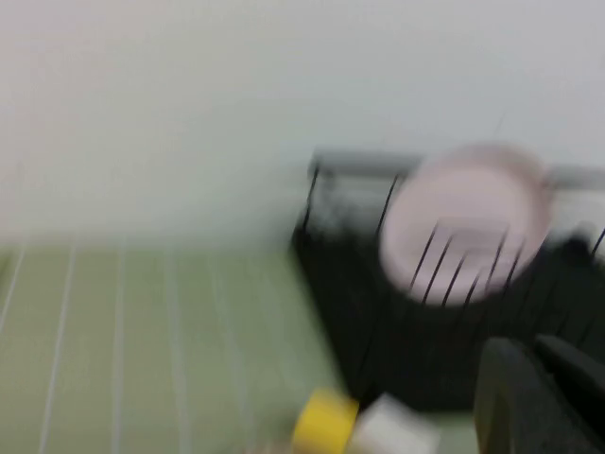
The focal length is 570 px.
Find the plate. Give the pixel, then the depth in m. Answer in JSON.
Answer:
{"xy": [463, 222], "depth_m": 0.607}

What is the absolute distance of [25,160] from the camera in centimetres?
63.0

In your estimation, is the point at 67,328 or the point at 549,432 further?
the point at 67,328

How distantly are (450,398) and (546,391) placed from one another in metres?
0.465

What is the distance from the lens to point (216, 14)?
0.588 metres

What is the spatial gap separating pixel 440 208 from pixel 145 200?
339mm

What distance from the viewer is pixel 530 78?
686 millimetres

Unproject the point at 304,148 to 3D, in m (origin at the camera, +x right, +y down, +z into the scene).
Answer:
(0.007, -0.102, 0.678)

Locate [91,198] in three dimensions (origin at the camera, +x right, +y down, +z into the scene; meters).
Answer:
(-0.239, -0.042, 0.662)

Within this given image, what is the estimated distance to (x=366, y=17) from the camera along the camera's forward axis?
2.017 ft

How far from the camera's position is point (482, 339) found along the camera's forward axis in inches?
23.93

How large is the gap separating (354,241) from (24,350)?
1.314 ft

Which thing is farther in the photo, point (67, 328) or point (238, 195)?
point (238, 195)

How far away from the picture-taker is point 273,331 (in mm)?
574

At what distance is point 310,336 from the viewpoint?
0.577 meters

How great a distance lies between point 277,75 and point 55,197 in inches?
11.31

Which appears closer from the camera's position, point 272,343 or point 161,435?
point 161,435

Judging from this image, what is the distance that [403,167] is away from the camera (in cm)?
71.5
